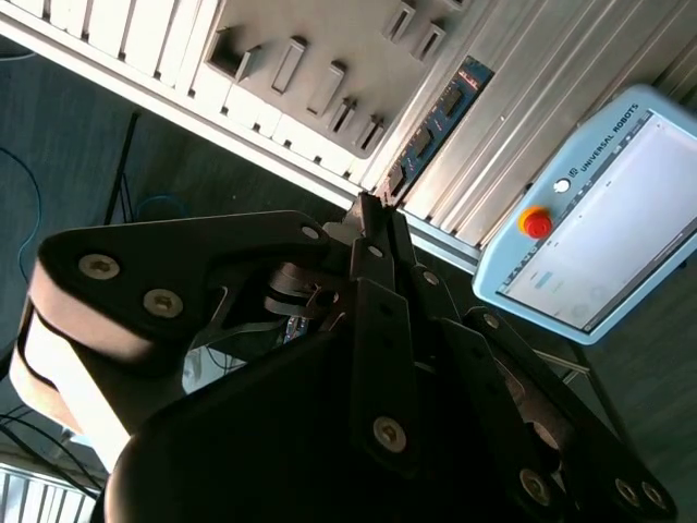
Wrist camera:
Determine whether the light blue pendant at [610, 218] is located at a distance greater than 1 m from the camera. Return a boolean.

False

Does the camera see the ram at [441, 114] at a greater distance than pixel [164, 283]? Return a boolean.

True

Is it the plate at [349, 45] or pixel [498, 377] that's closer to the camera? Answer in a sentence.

Weighing the plate at [349, 45] against pixel [498, 377] for camera distance, the nearer is pixel [498, 377].

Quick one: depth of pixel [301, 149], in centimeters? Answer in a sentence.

Pixel [301, 149] has a depth from the camera of 50.9 cm.

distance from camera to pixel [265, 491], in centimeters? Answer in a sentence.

The distance between the lens and pixel [265, 491] is 5.8 cm.

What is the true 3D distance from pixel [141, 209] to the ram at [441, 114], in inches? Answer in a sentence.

distance from pixel [141, 209] to the ram at [441, 114] is roughly 60.3 in

